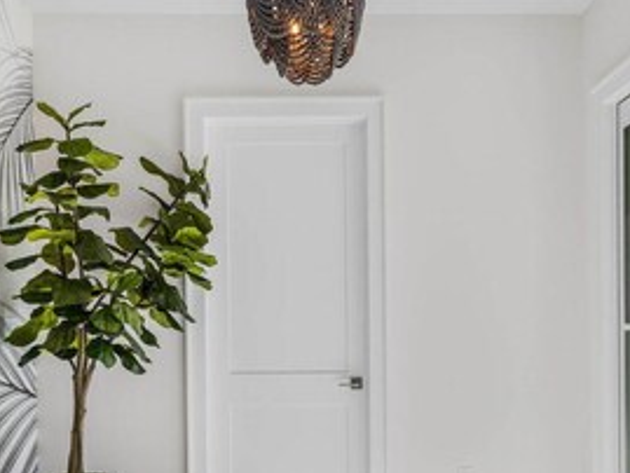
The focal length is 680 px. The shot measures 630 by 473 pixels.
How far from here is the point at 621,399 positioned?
3.08 meters

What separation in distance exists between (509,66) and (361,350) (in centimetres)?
164

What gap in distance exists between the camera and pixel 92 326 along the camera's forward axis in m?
2.84

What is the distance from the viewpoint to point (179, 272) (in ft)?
10.1

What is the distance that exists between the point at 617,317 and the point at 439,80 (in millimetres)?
1476

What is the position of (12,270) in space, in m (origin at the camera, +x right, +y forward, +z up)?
(-1.31, 3.00, -0.16)

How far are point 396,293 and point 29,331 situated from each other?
1.73 meters

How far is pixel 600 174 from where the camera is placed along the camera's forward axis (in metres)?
3.31

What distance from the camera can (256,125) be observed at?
365 centimetres

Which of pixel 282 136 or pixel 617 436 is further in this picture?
pixel 282 136

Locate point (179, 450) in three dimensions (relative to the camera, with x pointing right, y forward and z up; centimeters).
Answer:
(-69, 338, -110)

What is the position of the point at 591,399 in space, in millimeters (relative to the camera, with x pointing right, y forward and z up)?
(1377, 3270, -815)

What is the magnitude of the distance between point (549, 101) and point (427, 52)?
0.67 m

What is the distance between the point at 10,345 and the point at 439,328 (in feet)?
6.63

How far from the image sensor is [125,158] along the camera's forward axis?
3.57m

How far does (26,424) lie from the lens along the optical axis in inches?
126

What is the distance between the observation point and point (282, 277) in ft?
11.7

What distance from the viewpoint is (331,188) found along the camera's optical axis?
363 cm

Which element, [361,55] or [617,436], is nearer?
[617,436]

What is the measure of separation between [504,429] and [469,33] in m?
2.03
